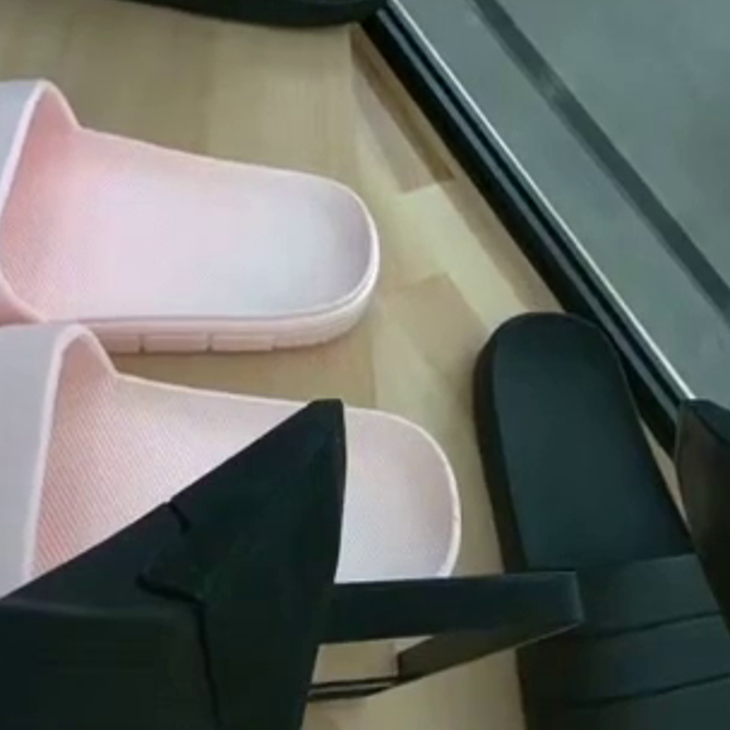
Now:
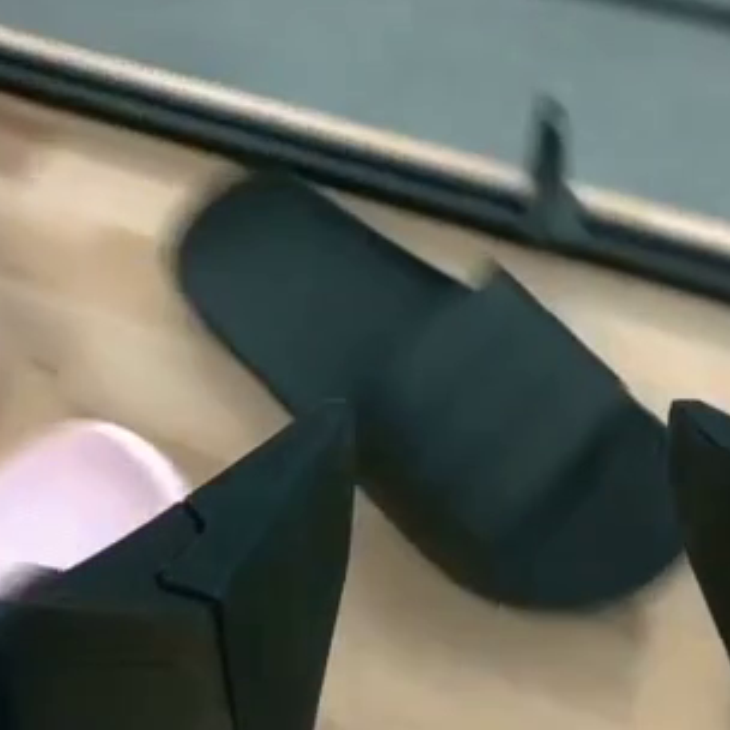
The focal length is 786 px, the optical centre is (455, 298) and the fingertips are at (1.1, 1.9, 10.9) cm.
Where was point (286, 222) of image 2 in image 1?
[586, 381]
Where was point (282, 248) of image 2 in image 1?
[575, 400]
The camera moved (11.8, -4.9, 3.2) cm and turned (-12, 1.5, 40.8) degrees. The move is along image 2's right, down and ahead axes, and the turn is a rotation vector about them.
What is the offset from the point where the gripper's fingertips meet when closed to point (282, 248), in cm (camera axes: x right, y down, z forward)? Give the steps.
Match in image 1: (575, 400)
Lens distortion: small
With the camera's turn undone = (575, 400) rotated by (12, -1.5, -40.8) degrees = (537, 152)
Shift in x = 537 − 282 = 255 px
Pixels from centre = 537 − 455 = 82 px
Depth = (focal length × move right − pixels from centre × move ahead) ÷ shift = (786 × 11.8 − 82 × 3.2) ÷ 255 = (9274.8 − 262.4) ÷ 255 = 9012.4 ÷ 255 = 35.3 cm
Right of the camera = (x − centre x) × depth ÷ focal length = (282 − 455) × 35.3 ÷ 786 = -7.8 cm
Down from the camera = (y − centre y) × depth ÷ focal length = (248 − 298) × 35.3 ÷ 786 = -2.2 cm
Offset = (right, down, depth) − fingertips = (-7.8, -2.2, 35.3) − (1.1, 1.9, 10.9) = (-8.9, -4.1, 24.4) cm
Is that point where the fingertips would close? no
